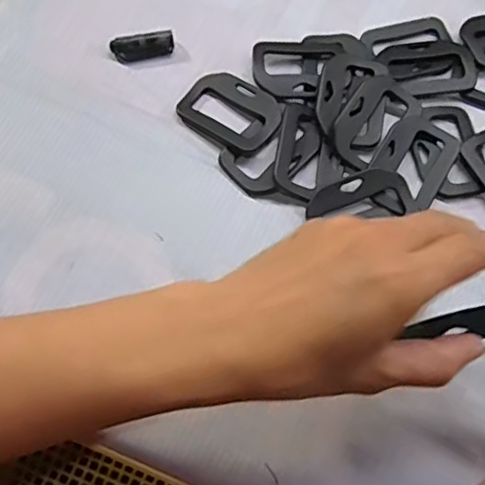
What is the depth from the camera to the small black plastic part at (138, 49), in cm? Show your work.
Edge pixels: (110, 52), (174, 43)
Actual span parallel to the image plane ≈ 4.1 cm
Apparent span = √((174 − 110)² + (52 − 43)²) = 65 px
Focal length ≈ 620 px
Distance = focal length × actual span / apparent span = 620 × 4.1 / 65 = 39.1 cm
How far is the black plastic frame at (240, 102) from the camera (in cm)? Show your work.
Edge pixels: (190, 88), (271, 137)
Actual span parallel to the image plane ≈ 5.7 cm
Apparent span = √((271 − 190)² + (137 − 88)²) = 95 px
Distance = focal length × actual span / apparent span = 620 × 5.7 / 95 = 37.2 cm
